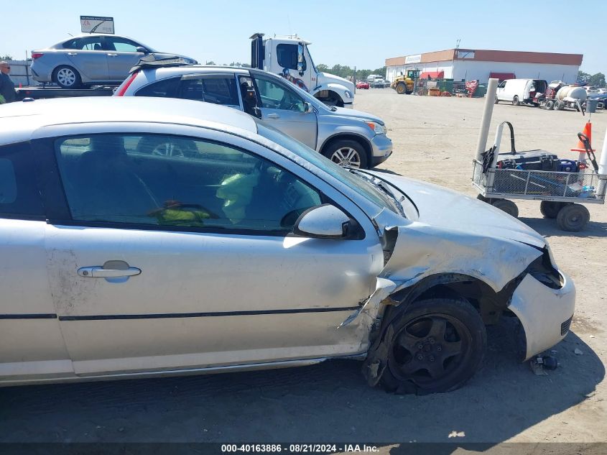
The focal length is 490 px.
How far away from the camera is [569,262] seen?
539cm

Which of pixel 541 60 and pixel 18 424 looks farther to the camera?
pixel 541 60

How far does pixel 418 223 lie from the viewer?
284 cm

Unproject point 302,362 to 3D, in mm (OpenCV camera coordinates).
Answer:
(-8, 787, 2852)

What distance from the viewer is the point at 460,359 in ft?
10.2

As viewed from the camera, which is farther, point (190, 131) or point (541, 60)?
point (541, 60)

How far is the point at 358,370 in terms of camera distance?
3344 millimetres

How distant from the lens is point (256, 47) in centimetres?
1619

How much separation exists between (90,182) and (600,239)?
6170 millimetres

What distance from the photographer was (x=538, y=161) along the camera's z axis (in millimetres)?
6512

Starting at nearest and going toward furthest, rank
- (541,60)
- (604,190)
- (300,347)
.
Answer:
(300,347) < (604,190) < (541,60)

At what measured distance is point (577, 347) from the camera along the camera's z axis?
3701 mm

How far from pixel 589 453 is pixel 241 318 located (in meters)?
2.04

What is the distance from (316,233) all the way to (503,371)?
5.85 ft

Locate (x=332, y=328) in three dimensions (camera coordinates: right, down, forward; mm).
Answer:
(170, 584, 2818)

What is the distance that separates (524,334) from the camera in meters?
3.12

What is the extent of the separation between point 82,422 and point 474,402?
7.69 feet

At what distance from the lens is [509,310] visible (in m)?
3.03

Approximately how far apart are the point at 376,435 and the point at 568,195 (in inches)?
194

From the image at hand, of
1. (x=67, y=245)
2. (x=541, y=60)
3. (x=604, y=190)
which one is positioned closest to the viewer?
(x=67, y=245)

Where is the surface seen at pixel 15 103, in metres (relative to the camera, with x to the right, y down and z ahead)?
(-1.98, -0.85, 3.36)

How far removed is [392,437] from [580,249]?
14.0ft
